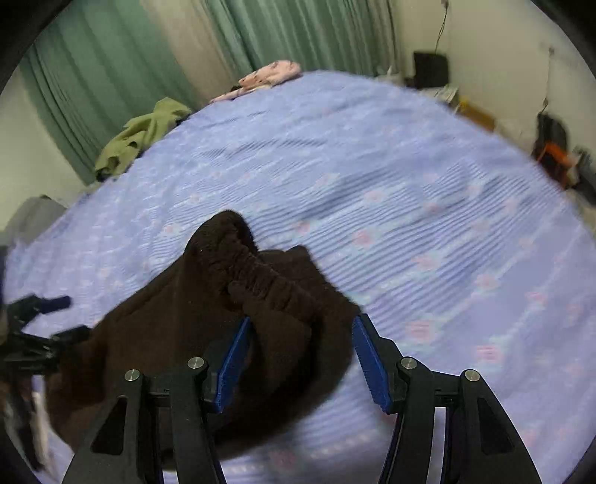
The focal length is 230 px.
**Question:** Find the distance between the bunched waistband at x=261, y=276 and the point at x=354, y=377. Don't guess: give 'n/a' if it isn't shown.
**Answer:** 9.5 centimeters

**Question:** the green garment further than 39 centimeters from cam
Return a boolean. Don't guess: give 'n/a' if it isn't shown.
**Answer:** True

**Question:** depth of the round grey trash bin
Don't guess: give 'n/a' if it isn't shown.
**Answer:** n/a

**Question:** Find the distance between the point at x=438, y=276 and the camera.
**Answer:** 17.0 centimeters

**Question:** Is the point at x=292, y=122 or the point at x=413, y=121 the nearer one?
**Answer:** The point at x=413, y=121

